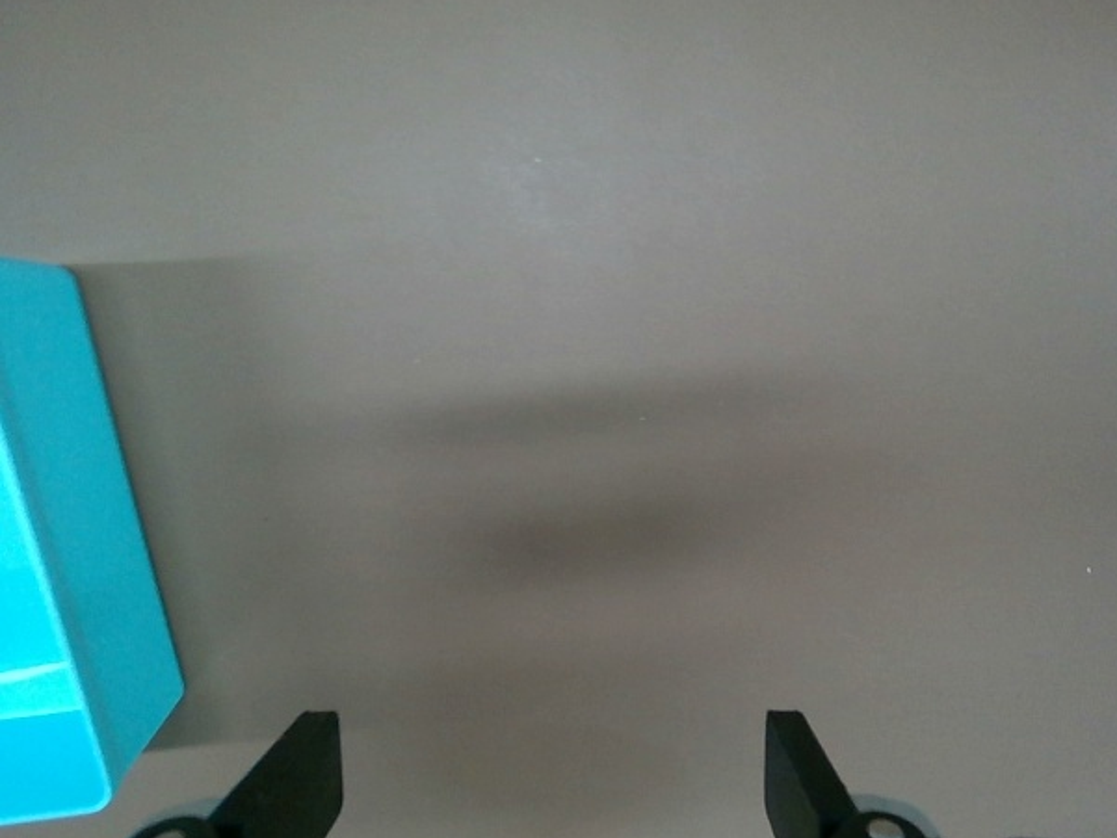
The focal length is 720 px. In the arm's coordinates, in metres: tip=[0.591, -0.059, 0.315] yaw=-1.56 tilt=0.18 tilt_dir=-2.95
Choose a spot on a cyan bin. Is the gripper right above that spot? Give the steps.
Cyan bin: at (67, 554)
Spot straight below the gripper: (568, 420)
Offset right in the picture: about -0.284 m
Offset up in the picture: about -0.054 m
Picture right, in the arm's axes = (cos(yaw), sin(yaw)) = (cos(-1.56), sin(-1.56)) = (0.011, -1.000)
Picture up, in the arm's axes = (-sin(yaw), cos(yaw)) = (1.000, 0.011)
Move = offset right * picture right + offset up * picture up = -0.284 * (0.011, -1.000) + (-0.054) * (1.000, 0.011) = (-0.057, 0.283) m
New position = tip + move = (0.591, -0.059) + (-0.057, 0.283) = (0.534, 0.224) m
Distance to move = sqrt((-0.057)^2 + 0.283^2) = 0.289 m
Lined up (within 0.02 m)? 0.289 >= 0.02, so no
